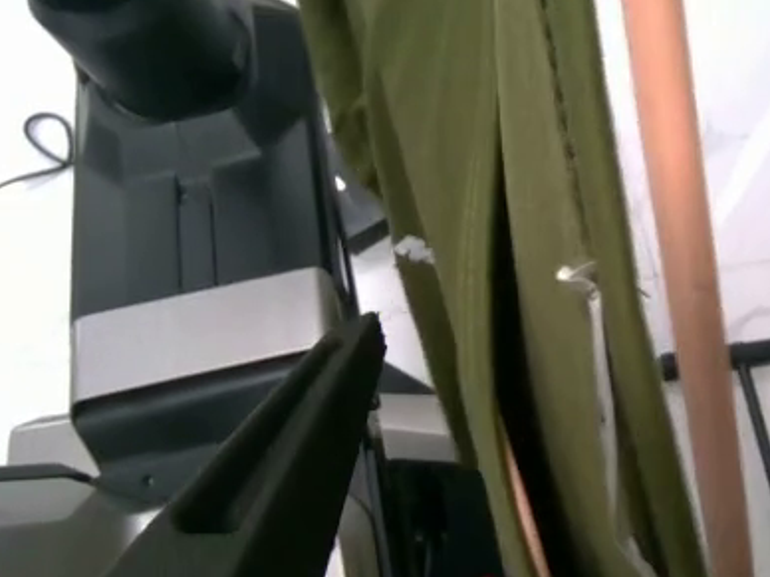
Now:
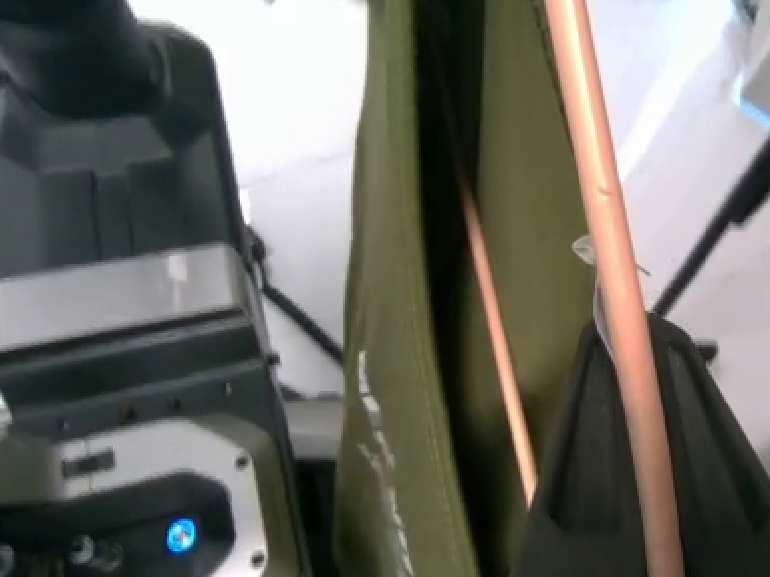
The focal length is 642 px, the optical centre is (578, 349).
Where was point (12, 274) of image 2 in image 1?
[94, 312]
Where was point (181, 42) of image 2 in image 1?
[271, 10]
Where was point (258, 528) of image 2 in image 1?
out of view
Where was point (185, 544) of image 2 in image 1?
out of view
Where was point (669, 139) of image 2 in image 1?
out of view
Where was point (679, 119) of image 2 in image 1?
out of view
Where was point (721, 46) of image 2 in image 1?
out of view
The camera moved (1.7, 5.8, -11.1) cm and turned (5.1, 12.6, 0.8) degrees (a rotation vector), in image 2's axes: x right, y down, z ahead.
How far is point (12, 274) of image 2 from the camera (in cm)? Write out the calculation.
Same point in image 1: (94, 312)
Lens distortion: too large to triangulate
Depth by eye ≈ 39.6 cm
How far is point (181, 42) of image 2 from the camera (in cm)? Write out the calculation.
Same point in image 1: (271, 10)
Lens distortion: too large to triangulate
Depth by eye ≈ 48.1 cm
